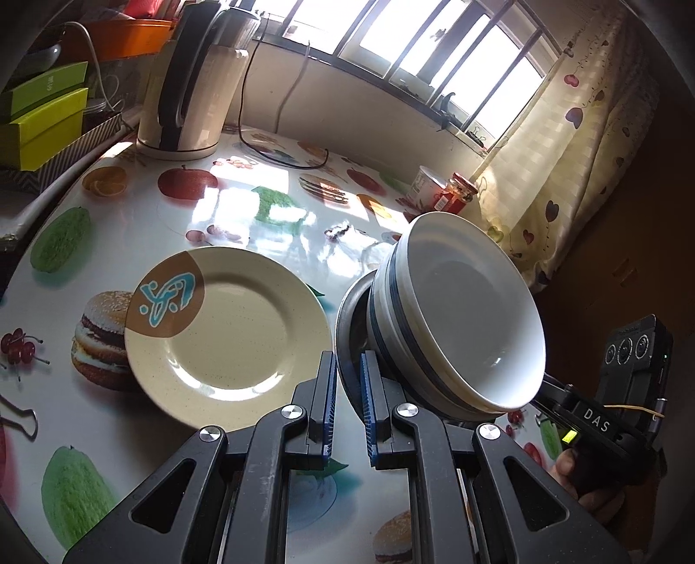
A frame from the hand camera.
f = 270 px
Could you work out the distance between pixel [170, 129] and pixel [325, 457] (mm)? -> roughly 393 millimeters
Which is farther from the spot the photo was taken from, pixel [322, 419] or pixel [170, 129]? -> pixel [170, 129]
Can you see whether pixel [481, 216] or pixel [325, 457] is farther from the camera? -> pixel [481, 216]
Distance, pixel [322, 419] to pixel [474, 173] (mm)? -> roughly 766 millimeters
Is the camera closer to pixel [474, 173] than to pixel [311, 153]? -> no
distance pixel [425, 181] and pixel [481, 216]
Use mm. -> roughly 231 millimeters
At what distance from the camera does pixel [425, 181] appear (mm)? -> roughly 549 millimeters
